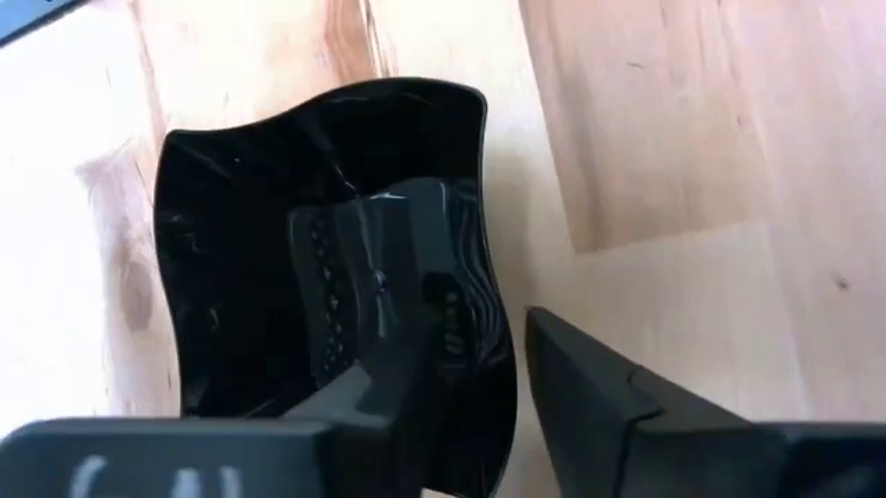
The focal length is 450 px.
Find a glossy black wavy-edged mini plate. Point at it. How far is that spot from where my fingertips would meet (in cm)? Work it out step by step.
Where the fingertips would meet: at (487, 331), depth ≈ 11.0 cm
Glossy black wavy-edged mini plate: at (324, 249), depth ≈ 12.8 cm
Ahead = object depth - fingertip depth = 12.8 - 11.0 = 1.8 cm
Right of the fingertips ≈ -4.5 cm
Down from the fingertips ≈ -2.0 cm
Distance = sqrt(ahead^2 + right^2 + down^2) = sqrt(1.8^2 + (-4.5)^2 + (-2.0)^2) = 5.2 cm
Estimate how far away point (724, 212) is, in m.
0.107
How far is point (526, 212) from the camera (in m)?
0.121
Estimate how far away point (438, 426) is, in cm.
9.7
